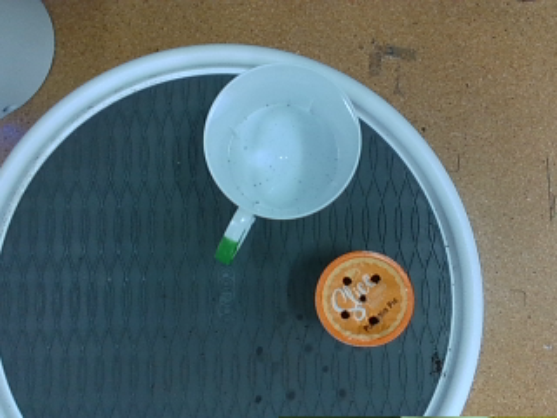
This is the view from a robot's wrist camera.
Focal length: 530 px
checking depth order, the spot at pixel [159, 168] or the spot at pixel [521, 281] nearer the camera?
The spot at pixel [159, 168].

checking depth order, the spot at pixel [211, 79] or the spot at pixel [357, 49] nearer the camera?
The spot at pixel [211, 79].

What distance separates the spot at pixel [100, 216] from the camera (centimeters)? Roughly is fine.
32 centimeters.

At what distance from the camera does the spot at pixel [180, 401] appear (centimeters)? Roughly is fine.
32 centimeters.

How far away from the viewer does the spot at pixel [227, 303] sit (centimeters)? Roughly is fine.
32 centimeters.

